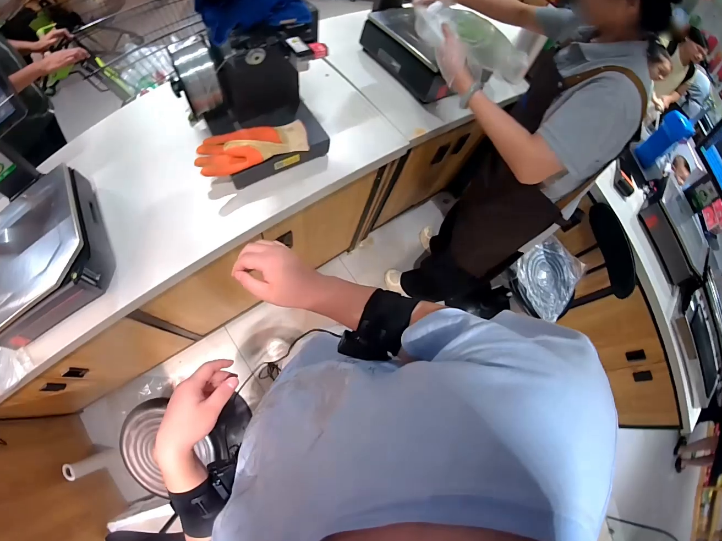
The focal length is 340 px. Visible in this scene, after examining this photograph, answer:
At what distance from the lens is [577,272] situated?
3.681ft

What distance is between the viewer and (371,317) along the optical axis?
1.411ft

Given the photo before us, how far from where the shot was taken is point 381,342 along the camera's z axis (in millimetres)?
447

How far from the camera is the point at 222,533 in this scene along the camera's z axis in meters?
0.222

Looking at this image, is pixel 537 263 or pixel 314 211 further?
pixel 537 263

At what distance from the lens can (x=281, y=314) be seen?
1507 mm

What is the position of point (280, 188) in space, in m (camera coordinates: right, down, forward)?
(-0.182, -0.190, 0.751)

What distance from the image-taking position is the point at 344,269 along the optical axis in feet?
5.179

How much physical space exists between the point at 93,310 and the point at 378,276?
1215 mm

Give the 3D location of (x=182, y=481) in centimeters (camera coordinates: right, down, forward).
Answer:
(-20.4, 26.2, 31.3)

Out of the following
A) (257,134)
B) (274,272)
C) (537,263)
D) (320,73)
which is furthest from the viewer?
(537,263)

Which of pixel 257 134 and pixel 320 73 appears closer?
pixel 257 134

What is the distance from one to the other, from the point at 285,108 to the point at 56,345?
0.835m

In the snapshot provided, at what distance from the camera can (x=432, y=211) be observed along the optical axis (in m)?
1.708

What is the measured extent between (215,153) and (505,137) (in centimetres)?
58.7

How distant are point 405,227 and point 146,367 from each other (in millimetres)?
1389

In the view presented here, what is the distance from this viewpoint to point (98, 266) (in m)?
0.558

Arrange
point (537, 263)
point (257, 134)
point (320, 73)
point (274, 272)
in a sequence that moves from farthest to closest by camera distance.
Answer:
point (537, 263) → point (320, 73) → point (257, 134) → point (274, 272)

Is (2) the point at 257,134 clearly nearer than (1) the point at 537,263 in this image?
Yes

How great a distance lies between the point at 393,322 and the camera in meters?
0.420

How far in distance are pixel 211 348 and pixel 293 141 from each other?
3.336 feet

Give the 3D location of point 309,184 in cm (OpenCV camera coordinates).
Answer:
(-11.8, -20.4, 78.0)

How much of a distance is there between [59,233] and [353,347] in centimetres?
60.2
